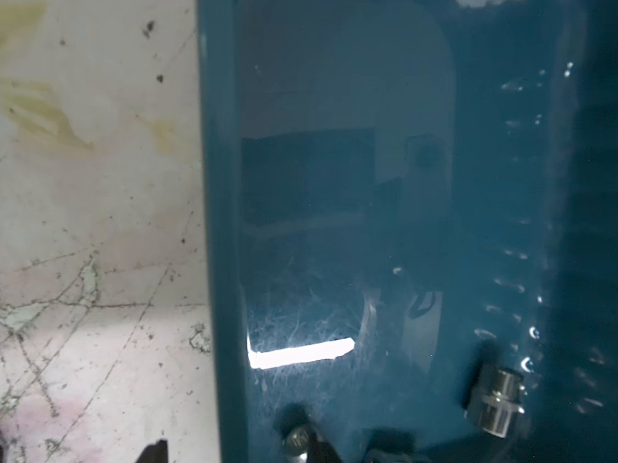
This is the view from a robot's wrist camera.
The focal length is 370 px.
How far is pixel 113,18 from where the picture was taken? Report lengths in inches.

Approximately 4 in.

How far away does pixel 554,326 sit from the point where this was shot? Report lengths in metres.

It's 0.18 m away.

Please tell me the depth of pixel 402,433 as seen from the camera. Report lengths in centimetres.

Roughly 17 cm.

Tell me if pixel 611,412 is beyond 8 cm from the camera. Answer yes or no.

yes

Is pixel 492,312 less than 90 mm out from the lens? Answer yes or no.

no

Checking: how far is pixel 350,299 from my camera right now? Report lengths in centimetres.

The depth is 15 cm.

